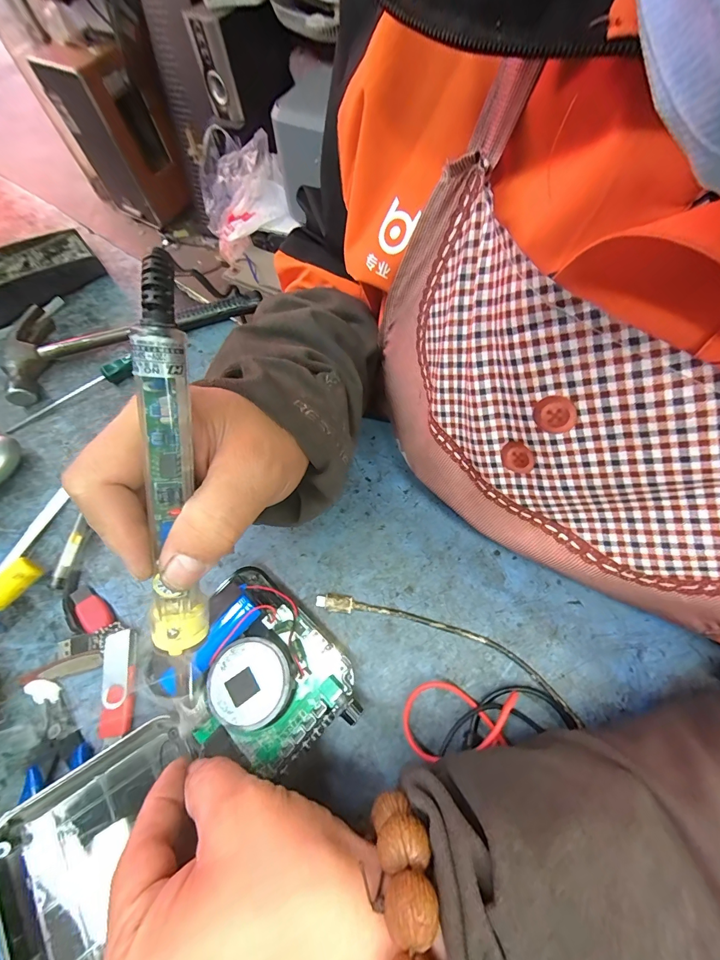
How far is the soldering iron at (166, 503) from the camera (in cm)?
16.1
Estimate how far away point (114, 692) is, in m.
0.243
